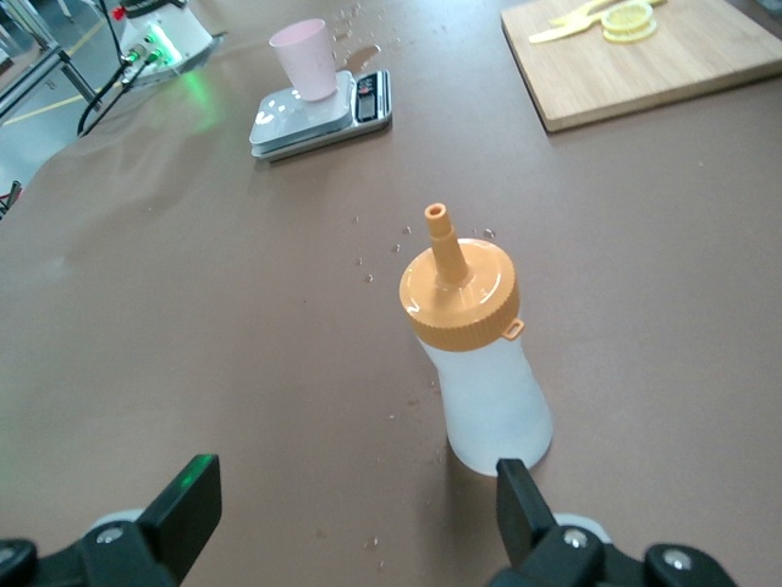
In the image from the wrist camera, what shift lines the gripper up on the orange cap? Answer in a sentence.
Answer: Shift it 1.5 inches right and 2.3 inches up.
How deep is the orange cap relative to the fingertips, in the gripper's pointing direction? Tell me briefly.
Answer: About 1.8 inches.
